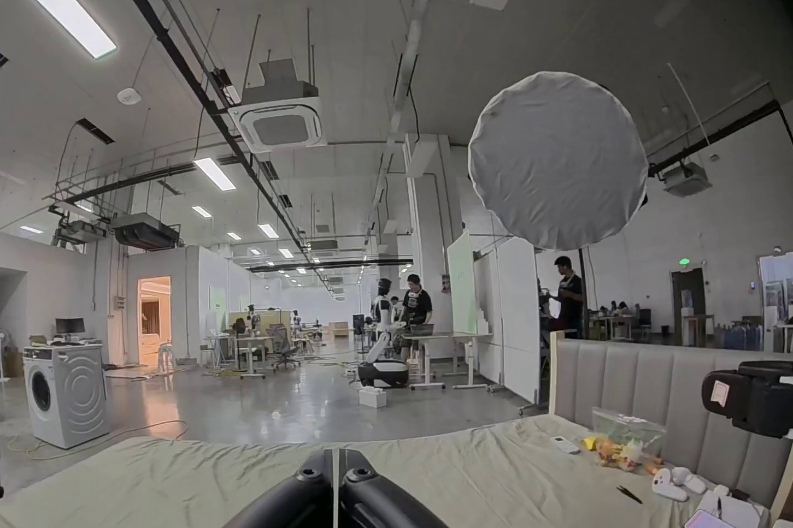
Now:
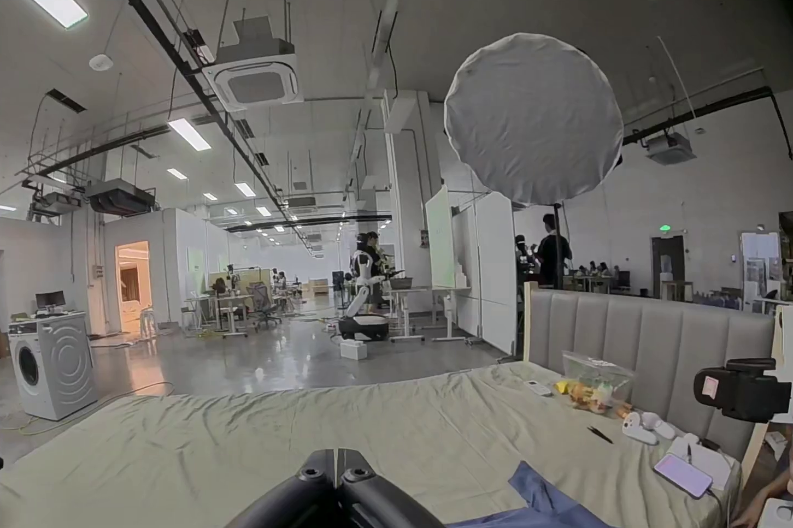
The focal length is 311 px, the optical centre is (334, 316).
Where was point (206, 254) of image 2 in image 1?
[228, 293]
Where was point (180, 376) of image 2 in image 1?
[195, 415]
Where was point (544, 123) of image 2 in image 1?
[569, 166]
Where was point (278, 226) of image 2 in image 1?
[300, 268]
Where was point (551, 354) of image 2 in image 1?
[578, 408]
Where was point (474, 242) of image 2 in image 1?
[495, 287]
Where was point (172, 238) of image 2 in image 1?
[195, 275]
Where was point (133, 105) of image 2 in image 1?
[160, 141]
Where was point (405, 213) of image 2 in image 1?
[427, 257]
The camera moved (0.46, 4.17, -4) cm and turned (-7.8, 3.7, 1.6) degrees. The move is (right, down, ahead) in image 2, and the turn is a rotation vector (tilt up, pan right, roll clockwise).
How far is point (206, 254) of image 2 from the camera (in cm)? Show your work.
Same point in image 1: (228, 293)
Lens distortion: too large to triangulate
Estimated depth ≈ 770.2 cm
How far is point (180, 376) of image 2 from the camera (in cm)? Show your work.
Same point in image 1: (195, 415)
Lens distortion: too large to triangulate
Estimated depth ≈ 329.1 cm
